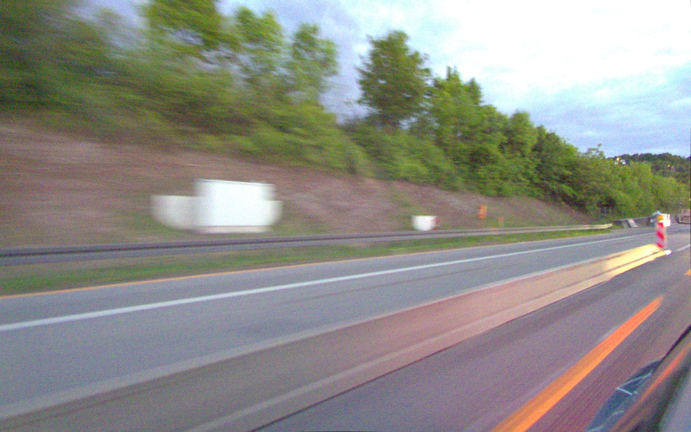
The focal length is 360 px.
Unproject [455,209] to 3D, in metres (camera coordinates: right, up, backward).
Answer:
(8.39, 0.17, -26.16)

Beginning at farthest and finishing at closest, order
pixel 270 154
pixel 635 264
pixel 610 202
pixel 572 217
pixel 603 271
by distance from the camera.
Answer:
1. pixel 610 202
2. pixel 572 217
3. pixel 270 154
4. pixel 635 264
5. pixel 603 271

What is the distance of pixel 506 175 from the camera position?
36.5 m

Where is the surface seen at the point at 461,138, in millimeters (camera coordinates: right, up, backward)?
(13984, 8178, -41274)

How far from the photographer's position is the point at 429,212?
23.8 meters

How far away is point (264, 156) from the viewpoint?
2020 centimetres

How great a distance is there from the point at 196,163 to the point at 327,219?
6.81m

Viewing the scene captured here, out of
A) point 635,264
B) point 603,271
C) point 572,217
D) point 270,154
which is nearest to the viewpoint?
point 603,271

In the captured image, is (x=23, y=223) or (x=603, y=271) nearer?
(x=603, y=271)

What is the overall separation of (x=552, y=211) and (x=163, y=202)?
3794cm

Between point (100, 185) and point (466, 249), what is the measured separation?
47.9ft

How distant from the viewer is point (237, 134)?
70.7ft

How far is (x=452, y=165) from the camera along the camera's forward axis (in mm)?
30539

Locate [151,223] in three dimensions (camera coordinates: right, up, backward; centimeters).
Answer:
(-674, -41, -1273)

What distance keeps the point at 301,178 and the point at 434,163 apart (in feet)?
45.4

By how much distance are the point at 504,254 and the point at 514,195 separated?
27456 mm

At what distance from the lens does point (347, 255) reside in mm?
11834

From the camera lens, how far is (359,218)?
18899 millimetres

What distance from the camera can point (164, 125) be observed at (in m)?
19.2

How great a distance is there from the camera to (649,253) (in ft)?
37.7

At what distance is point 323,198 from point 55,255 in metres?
13.1

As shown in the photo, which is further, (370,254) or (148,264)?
(370,254)

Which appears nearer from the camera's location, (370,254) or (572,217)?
(370,254)
